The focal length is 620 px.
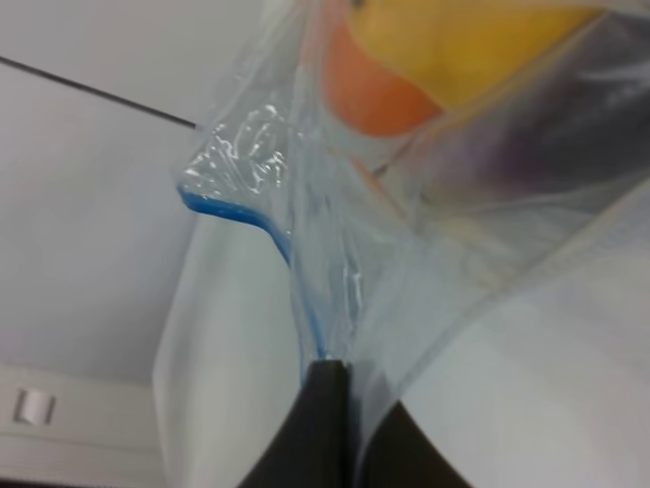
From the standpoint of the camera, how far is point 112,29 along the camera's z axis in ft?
2.254

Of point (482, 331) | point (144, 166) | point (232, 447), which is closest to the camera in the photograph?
point (482, 331)

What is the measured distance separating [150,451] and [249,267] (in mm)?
1120

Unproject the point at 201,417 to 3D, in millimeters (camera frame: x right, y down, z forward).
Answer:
(-108, 148, 536)

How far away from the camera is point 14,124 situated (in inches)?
27.64

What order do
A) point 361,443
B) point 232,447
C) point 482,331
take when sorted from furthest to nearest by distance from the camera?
point 232,447, point 482,331, point 361,443

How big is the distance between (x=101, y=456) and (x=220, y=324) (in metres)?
1.075

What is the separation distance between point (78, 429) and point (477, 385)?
4.439 ft

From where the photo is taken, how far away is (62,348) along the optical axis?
0.857m

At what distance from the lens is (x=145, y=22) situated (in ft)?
2.272

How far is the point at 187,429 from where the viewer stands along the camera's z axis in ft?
1.851

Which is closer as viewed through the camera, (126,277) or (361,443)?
(361,443)

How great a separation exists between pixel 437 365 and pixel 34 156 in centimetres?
62.0

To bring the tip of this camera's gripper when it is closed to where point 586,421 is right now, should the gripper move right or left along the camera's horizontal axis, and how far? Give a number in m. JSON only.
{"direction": "right", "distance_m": 0.074}

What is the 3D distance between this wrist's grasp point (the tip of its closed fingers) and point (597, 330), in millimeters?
106

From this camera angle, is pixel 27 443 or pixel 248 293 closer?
pixel 248 293

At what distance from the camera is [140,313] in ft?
2.804

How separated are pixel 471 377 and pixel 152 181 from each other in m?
0.611

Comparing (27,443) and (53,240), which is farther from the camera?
(27,443)

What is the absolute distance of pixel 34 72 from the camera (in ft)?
2.244

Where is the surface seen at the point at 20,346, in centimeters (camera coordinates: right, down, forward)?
(-41.0, 13.4, 83.7)

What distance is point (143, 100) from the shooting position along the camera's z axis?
72.9 centimetres

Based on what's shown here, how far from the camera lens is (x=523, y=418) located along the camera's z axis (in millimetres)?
207

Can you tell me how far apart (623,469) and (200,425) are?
41.9 cm

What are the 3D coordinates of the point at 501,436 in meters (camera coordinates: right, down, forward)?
(0.060, 0.066, 0.214)

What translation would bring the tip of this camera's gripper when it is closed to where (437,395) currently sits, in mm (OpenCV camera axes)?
(42, 31, 133)

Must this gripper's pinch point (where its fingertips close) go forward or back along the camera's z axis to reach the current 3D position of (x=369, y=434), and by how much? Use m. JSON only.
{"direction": "back", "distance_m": 0.031}
